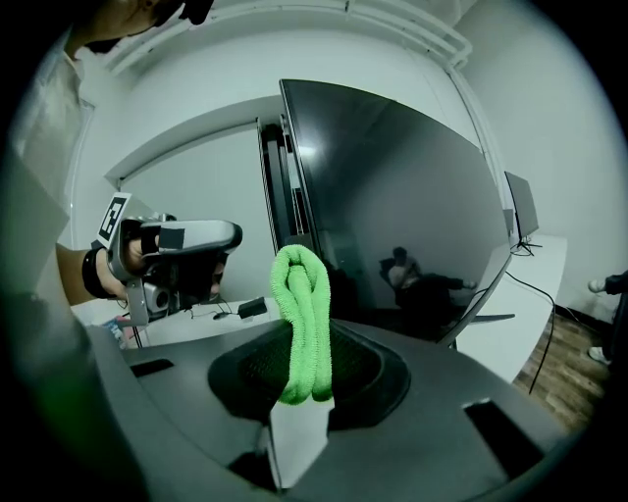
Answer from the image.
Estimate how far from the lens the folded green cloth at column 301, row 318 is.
Approximately 3.6in.
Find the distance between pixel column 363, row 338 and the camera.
Approximately 2.9in.
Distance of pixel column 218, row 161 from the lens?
Approximately 27.9in.
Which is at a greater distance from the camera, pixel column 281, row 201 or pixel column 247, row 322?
Pixel column 281, row 201.
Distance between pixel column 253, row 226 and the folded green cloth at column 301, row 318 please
Approximately 30.8in.
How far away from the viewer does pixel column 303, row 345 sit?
Approximately 3.6in.
